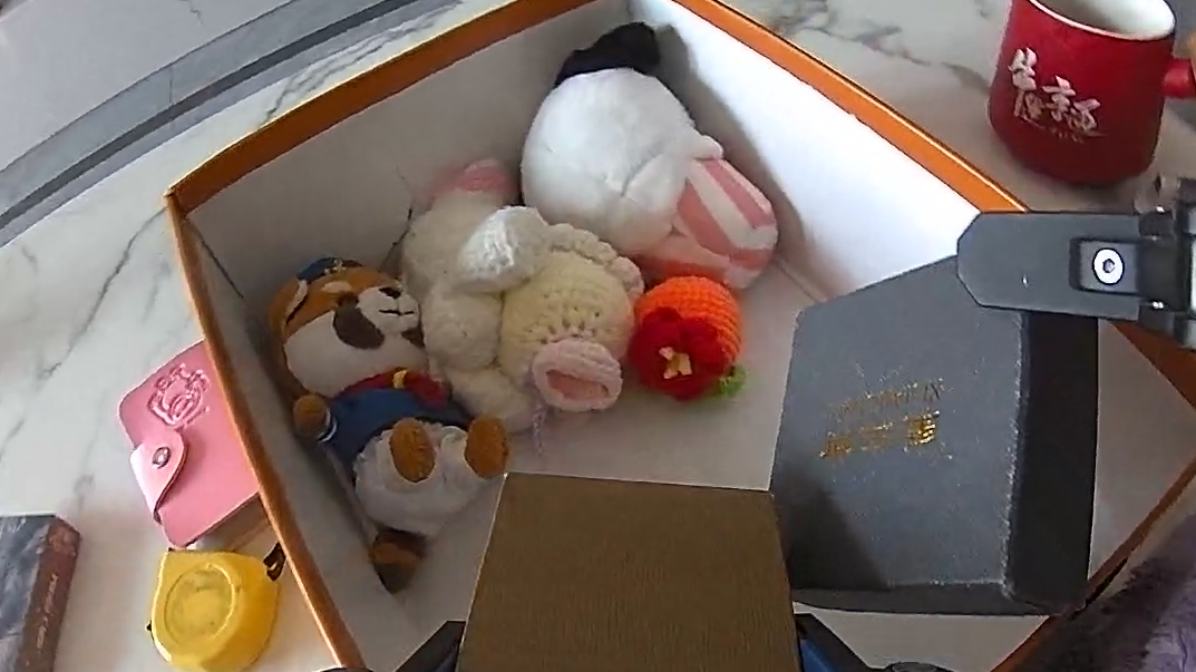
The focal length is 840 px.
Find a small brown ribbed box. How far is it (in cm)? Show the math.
Pixel: (629, 660)
Edge pixels: (464, 640), (798, 664)
Size in pixels = √((798 - 464)² + (664 - 640)²) = 335 px
Real size ≈ 5.1 cm
Depth = focal length · real size / size in pixels = 840 · 5.1 / 335 = 12.8 cm
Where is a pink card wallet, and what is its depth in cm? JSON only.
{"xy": [188, 459], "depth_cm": 32.4}
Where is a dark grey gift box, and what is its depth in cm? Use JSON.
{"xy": [932, 479], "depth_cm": 15.0}
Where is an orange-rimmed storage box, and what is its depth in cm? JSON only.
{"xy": [869, 197], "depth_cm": 27.5}
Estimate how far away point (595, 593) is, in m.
0.13
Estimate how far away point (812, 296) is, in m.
0.35
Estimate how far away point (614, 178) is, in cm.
30.7
